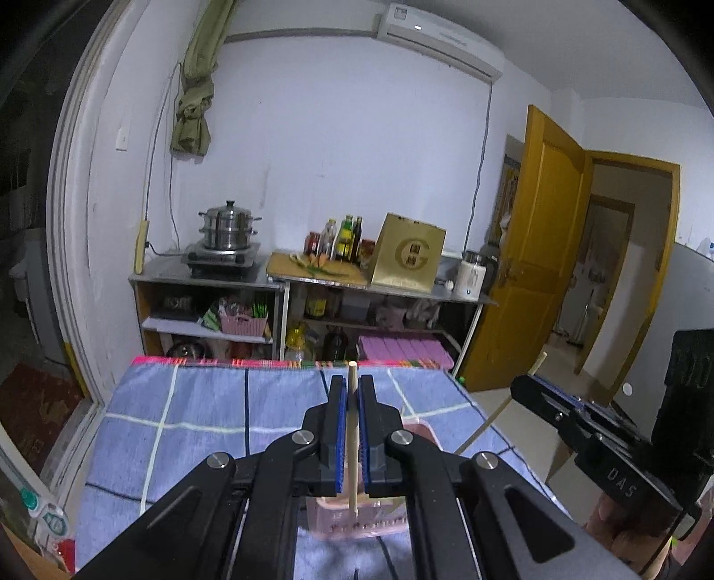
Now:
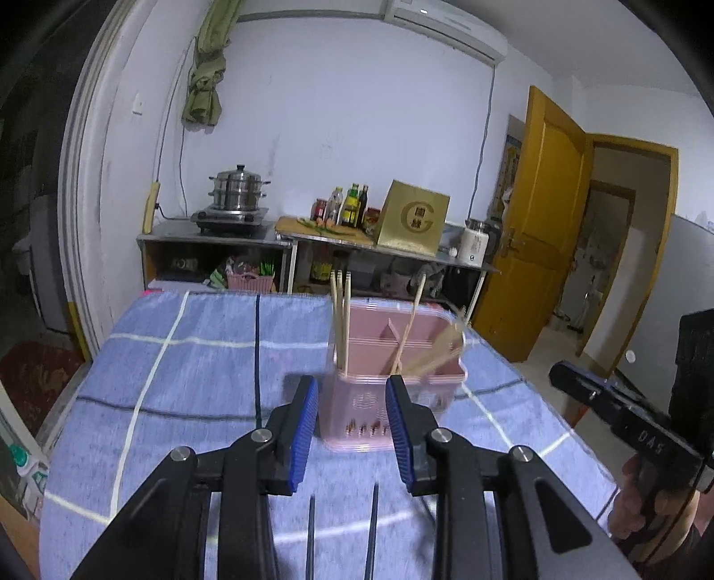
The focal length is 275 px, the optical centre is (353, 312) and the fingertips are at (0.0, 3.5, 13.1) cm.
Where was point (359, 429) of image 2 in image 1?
[341, 527]
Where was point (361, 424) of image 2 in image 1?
[343, 525]
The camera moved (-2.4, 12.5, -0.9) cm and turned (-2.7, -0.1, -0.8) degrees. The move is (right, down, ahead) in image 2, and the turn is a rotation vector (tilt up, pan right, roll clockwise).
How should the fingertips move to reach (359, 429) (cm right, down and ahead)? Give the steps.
In image 1: (341, 527)
Lens distortion: too large to triangulate
Estimated depth ≈ 28.5 cm
Right of the camera ≈ 0.6 cm
Down from the camera ≈ 13.1 cm
Offset = (right, down, depth) - fingertips = (0.6, 13.1, 28.5) - (0.0, 3.5, 13.1) = (0.6, 9.6, 15.4) cm
Would closing now pinch that exact spot? no
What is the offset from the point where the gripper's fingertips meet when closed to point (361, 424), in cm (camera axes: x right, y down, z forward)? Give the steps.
In image 1: (343, 525)
Lens distortion: too large to triangulate
Estimated depth ≈ 28.1 cm
Right of the camera ≈ 0.8 cm
Down from the camera ≈ 12.3 cm
Offset = (right, down, depth) - fingertips = (0.8, 12.3, 28.1) - (0.0, 3.5, 13.1) = (0.8, 8.8, 15.0) cm
Would closing now pinch that exact spot? no
